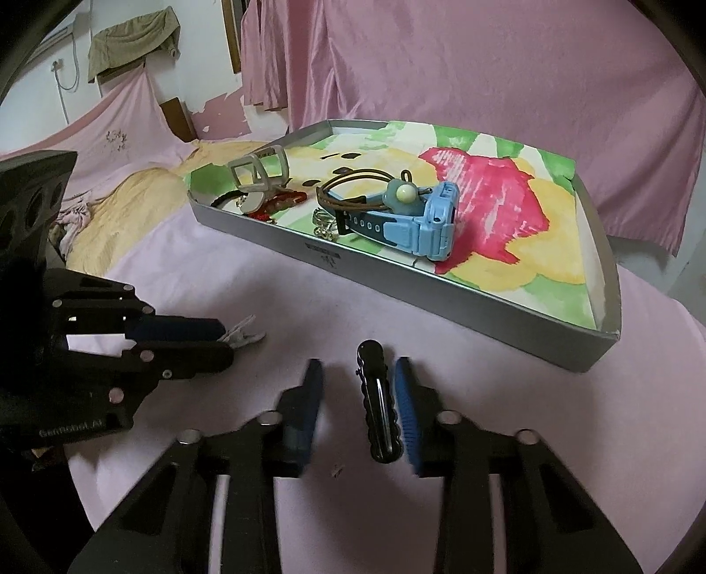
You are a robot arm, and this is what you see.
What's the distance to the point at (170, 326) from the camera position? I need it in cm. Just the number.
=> 12.0
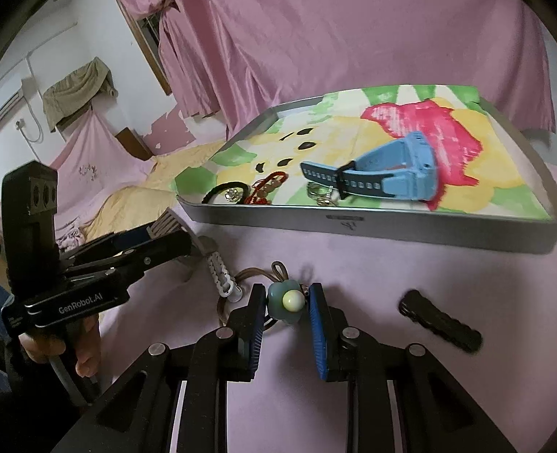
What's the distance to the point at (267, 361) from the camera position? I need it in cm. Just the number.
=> 11.2
